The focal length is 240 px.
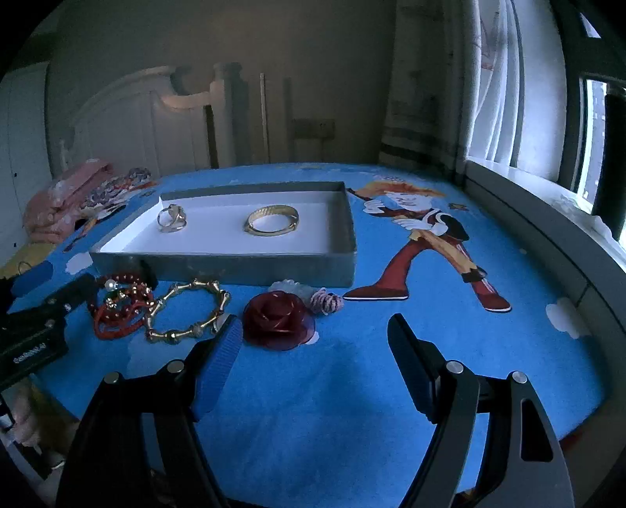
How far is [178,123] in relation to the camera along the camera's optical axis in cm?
86.1

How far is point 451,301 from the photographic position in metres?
0.172

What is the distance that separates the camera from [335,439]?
0.096m

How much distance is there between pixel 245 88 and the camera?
2.651 feet

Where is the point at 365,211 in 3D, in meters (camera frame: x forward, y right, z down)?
(0.313, 0.067, -0.063)

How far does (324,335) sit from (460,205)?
0.335 meters

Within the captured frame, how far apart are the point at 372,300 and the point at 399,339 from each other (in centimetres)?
7.8

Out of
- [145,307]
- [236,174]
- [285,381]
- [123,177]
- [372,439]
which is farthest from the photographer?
[123,177]

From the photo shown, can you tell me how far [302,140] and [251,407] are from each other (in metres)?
0.998

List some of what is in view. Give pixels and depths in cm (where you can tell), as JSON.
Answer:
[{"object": "blue cartoon bedspread", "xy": [352, 371], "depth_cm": 13.0}, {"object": "window", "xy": [594, 140]}, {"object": "silver ring", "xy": [171, 219]}, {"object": "gold link bracelet", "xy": [187, 312]}, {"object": "shallow grey tray", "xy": [234, 265], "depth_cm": 18.1}, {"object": "gold bangle", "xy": [272, 220]}]

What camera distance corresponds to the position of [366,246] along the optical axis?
0.792 ft

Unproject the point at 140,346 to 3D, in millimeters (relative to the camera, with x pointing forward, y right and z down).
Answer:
(136, -129, 65)

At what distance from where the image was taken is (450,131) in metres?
0.420

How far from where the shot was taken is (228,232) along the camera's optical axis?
0.869ft

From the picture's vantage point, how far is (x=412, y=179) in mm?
453

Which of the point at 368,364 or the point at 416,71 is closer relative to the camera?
the point at 368,364

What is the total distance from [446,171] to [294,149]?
2.180ft

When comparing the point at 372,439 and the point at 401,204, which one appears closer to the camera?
the point at 372,439
